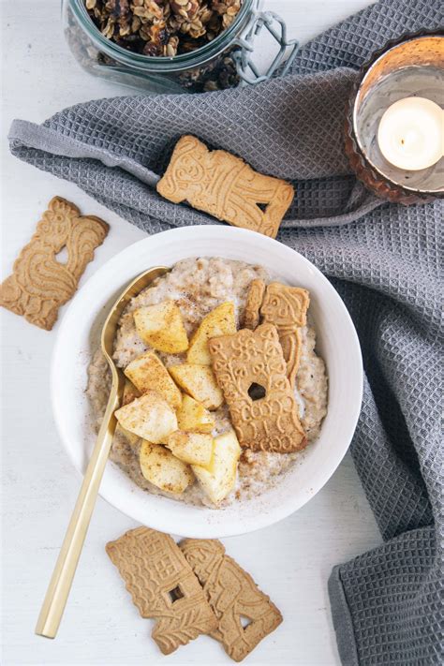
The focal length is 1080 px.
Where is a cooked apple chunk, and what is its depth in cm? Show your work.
Location: (220, 467)
Opposite edges: (211, 500), (231, 430)
Size in pixels = √((231 - 211)² + (500 - 430)²) = 73 px
Actual size ≈ 3.9 cm
Distance from the camera = focal length × actual size / size in pixels = 1080 × 3.9 / 73 = 57.7 cm
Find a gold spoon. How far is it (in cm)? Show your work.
Location: (92, 471)
Opposite edges: (47, 637), (145, 272)
Size in pixels = √((145 - 47)² + (637 - 272)²) = 378 px
Actual size ≈ 19.3 cm
Distance from the camera = focal length × actual size / size in pixels = 1080 × 19.3 / 378 = 55.1 cm
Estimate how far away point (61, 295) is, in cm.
66.7
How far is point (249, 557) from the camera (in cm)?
67.1
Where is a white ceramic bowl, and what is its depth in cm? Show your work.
Location: (327, 347)
Opposite edges: (71, 307), (344, 451)
Size in pixels = √((344 - 71)² + (451 - 307)²) = 309 px
Actual size ≈ 17.2 cm
Distance from the camera = focal length × actual size / size in pixels = 1080 × 17.2 / 309 = 60.1 cm
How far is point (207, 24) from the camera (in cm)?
61.6
